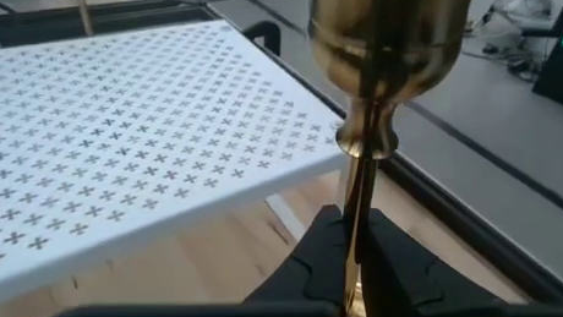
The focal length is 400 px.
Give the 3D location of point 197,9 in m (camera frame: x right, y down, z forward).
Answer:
(-0.146, -0.264, 0.714)

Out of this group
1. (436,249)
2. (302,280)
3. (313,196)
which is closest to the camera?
(302,280)

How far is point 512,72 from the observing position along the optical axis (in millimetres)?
2648

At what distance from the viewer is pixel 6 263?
0.17m

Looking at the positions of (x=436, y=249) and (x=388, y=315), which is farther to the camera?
(x=436, y=249)

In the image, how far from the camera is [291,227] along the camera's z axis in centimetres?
36.6

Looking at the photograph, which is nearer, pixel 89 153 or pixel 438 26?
pixel 438 26

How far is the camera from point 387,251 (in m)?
0.07

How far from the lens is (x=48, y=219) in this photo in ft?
0.63

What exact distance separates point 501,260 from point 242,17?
9.241ft

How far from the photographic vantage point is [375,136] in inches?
3.27

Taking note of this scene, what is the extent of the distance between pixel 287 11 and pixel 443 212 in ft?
9.63

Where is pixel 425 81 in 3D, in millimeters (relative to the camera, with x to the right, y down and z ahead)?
(28, -15, 75)

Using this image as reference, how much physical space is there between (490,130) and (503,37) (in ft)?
4.41

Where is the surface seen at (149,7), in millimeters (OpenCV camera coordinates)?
(-227, -261, 708)

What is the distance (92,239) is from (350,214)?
13.7cm

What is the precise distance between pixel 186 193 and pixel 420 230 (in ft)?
0.82

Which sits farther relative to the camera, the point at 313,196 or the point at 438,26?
the point at 313,196

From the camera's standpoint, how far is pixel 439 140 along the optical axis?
199.2 centimetres

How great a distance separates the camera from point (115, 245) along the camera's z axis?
0.19 meters

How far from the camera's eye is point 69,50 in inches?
12.50

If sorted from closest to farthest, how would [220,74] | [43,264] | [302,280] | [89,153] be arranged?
[302,280], [43,264], [89,153], [220,74]

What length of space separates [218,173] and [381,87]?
160 millimetres
